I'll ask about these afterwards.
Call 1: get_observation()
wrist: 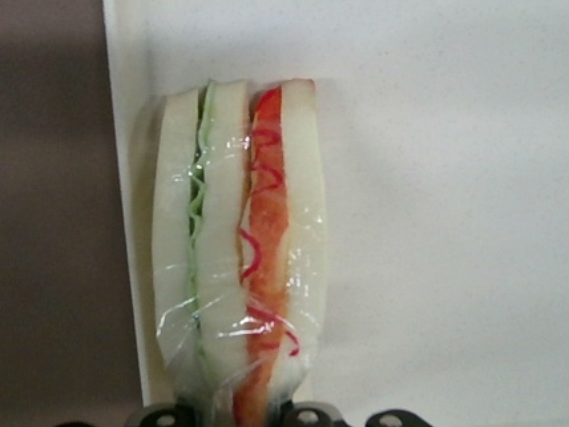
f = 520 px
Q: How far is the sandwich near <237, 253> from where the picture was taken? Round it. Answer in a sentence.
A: Measured from the camera, the sandwich near <237, 253> is 0.13 m away.
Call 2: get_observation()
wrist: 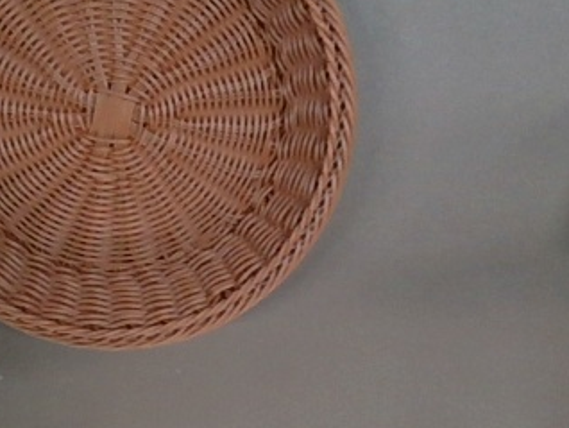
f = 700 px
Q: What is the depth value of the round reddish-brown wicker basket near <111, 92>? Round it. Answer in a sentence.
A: The camera's distance to the round reddish-brown wicker basket near <111, 92> comes out to 0.45 m.
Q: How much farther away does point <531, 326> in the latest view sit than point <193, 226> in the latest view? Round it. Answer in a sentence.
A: Relative to point <193, 226> in the latest view, point <531, 326> in the latest view is further back by 0.08 m.
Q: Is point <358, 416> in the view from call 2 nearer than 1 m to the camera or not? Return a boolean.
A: true
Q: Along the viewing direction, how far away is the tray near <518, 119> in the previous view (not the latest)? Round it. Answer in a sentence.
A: The camera is separated from the tray near <518, 119> in the previous view (not the latest) by 0.19 m.
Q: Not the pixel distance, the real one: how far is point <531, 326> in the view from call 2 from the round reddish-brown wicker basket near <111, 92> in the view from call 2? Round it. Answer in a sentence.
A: distance from point <531, 326> in the view from call 2 to the round reddish-brown wicker basket near <111, 92> in the view from call 2 is roughly 0.36 m
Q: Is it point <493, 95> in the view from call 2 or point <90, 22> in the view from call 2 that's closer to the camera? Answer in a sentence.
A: Of point <493, 95> in the view from call 2 and point <90, 22> in the view from call 2, nearest the camera position is point <90, 22> in the view from call 2.
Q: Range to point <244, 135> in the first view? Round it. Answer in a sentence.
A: Looking through the camera, point <244, 135> in the first view is about 0.15 m away.
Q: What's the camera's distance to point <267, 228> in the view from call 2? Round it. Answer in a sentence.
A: The picture puts point <267, 228> in the view from call 2 at a depth of 0.47 m.
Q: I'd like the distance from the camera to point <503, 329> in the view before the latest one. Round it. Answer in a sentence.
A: The estimated depth of point <503, 329> in the view before the latest one from the camera is 0.23 m.
